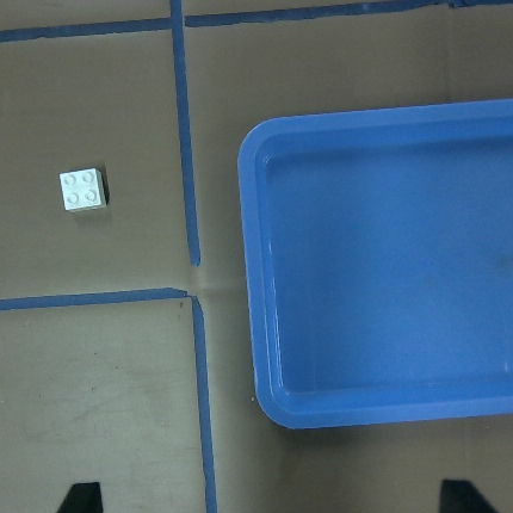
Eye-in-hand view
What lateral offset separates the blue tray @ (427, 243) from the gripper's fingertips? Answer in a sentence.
Taken left-right from the claw, the blue tray @ (427, 243) is located 0.161 m right.
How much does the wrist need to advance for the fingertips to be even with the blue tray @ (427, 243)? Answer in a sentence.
The forward distance from the fingertips along the gripper's pointing direction to the blue tray @ (427, 243) is 0.345 m.
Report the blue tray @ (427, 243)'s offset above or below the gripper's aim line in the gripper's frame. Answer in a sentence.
Looking through the wrist camera, the vertical separation between the gripper's forward line and the blue tray @ (427, 243) is 0.059 m up.
